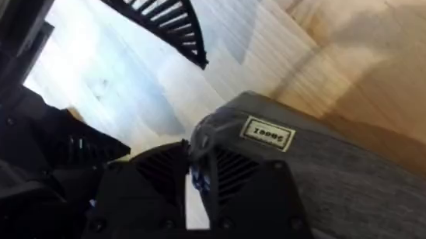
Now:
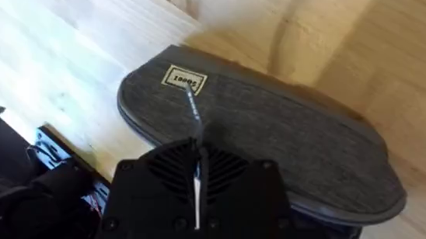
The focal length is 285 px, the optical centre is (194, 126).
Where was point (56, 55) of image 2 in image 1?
[113, 36]
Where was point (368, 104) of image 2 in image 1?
out of view
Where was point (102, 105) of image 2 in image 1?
[151, 106]
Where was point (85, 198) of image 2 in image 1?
[91, 201]
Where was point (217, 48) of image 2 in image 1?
[332, 82]
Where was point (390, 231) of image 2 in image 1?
out of view
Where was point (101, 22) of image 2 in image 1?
hidden
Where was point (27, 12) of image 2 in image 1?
out of view
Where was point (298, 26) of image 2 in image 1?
out of view
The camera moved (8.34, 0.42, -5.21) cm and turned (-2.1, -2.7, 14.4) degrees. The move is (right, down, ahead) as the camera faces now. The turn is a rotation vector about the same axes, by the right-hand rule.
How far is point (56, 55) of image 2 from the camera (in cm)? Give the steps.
Same point in image 1: (113, 36)
Lens distortion: small
With the camera's turn undone = (113, 36) rotated by (2.1, 2.7, -14.4) degrees = (105, 47)
Disparity in x = 105 - 56 = 49 px
Pixels from centre = 105 - 194 = -89 px
Depth = (focal length × move right - pixels from centre × move ahead) / disparity = (285 × 8.34 - (-89) × (-5.21)) / 49 = (2376.9 - 463.69) / 49 = 1913.21 / 49 = 39.0 cm
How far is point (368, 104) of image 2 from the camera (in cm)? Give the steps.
Same point in image 1: out of view, so can't triangulate
Depth ≈ 22.5 cm
